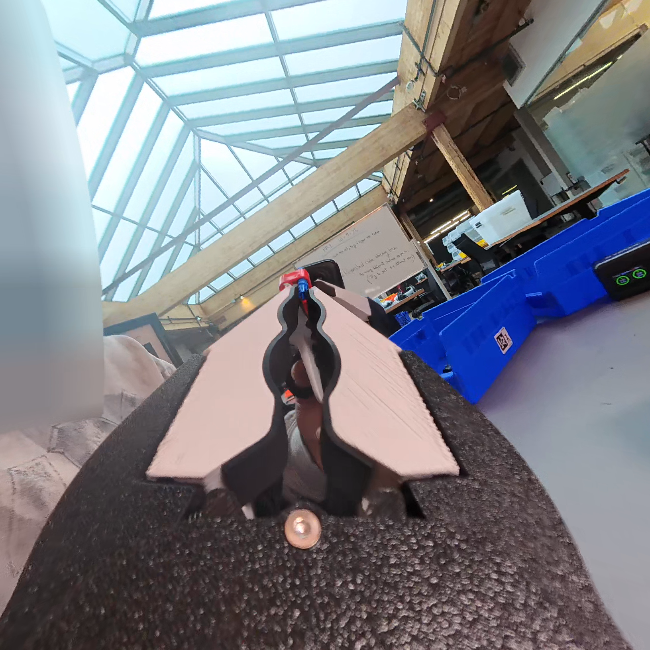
Point [462, 65] and point [534, 251] differ in depth, and the closer of them is point [534, 251].
Point [370, 20] and point [527, 376] differ in depth, and the closer of them is point [527, 376].
Point [174, 464] and point [125, 144] differ in depth, and the closer of them is point [174, 464].
Point [483, 214] has a depth from the camera of 4.30 m.
